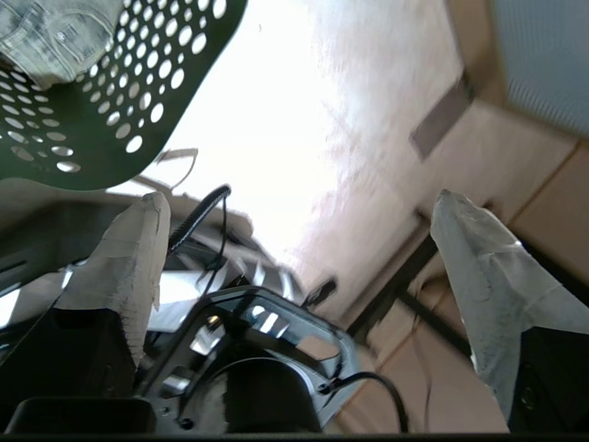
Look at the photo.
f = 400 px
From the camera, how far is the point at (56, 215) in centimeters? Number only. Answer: 60.7
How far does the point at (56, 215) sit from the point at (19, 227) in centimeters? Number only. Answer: 5.9
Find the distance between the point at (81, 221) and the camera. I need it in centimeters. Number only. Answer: 61.0
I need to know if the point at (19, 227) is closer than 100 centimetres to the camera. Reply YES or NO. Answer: YES
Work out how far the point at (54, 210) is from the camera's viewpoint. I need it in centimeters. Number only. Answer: 61.2
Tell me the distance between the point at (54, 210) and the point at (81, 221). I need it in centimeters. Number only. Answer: 5.2
